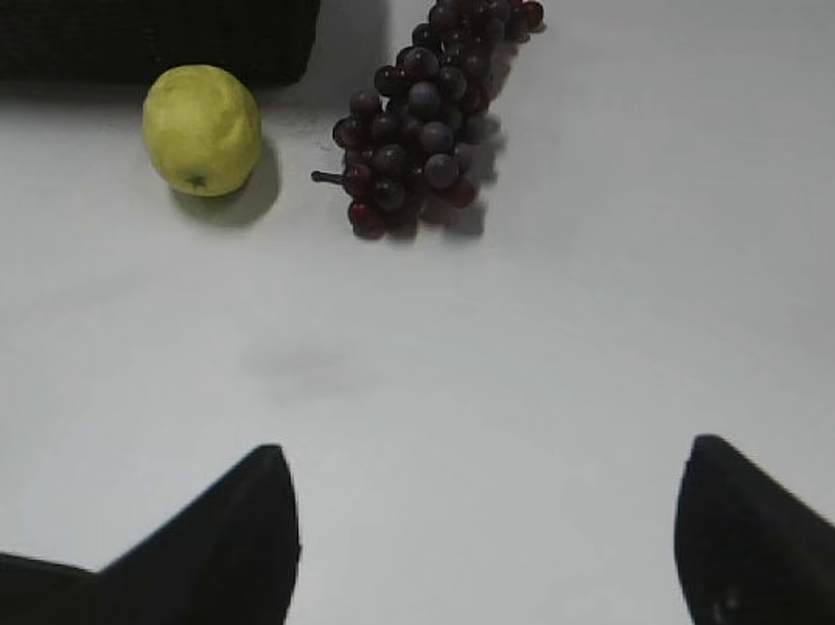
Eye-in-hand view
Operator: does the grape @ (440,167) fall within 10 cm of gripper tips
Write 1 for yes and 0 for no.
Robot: 0
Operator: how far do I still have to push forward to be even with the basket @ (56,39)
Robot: The basket @ (56,39) is 34.7 cm ahead.
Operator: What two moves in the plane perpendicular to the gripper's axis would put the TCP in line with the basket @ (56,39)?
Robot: Move 22.6 cm left and 5.2 cm up.
